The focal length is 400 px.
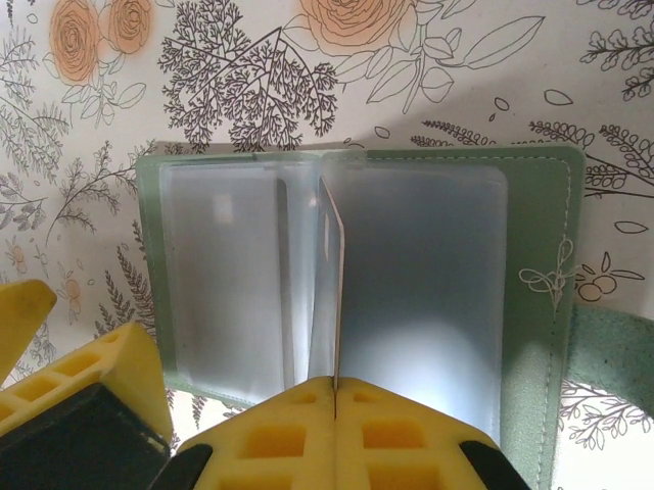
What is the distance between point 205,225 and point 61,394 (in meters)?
0.07

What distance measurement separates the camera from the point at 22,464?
0.09 meters

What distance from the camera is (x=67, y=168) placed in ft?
0.68

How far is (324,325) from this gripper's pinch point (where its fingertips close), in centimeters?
4.4

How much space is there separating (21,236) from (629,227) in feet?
0.98

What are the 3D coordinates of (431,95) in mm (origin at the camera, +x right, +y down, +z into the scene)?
(29, -43, 115)

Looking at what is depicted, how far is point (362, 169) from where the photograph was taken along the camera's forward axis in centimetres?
12.2

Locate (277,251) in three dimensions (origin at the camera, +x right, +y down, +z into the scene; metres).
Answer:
(-0.018, 0.002, 0.139)

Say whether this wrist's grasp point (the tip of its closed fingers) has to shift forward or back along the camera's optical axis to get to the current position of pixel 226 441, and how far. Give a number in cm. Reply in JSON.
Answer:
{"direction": "back", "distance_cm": 2.9}

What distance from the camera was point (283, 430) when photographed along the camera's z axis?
0.07m

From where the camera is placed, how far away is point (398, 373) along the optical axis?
0.416 ft

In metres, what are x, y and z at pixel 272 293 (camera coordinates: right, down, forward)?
(-0.021, 0.018, 0.144)

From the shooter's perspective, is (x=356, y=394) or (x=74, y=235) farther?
(x=74, y=235)

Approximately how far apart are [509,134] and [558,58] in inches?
0.82

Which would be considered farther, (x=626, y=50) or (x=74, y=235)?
(x=74, y=235)

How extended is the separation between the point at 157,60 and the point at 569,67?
0.15m

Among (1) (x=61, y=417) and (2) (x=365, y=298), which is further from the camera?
(2) (x=365, y=298)

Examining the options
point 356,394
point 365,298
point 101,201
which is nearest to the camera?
point 356,394

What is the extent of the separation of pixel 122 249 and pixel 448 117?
6.43 inches

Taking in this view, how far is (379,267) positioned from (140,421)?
0.08m

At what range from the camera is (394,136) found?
0.12 m

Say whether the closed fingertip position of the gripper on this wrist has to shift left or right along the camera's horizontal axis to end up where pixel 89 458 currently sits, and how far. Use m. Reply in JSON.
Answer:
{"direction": "left", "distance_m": 0.061}

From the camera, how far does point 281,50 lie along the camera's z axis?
5.36 inches

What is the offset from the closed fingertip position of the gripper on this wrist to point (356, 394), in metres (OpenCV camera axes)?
(0.004, -0.005, -0.012)

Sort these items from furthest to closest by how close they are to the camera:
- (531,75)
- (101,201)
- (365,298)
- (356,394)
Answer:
(101,201) → (365,298) → (531,75) → (356,394)

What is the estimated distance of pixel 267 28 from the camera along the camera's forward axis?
0.451 ft

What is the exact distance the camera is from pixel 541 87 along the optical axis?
102 mm
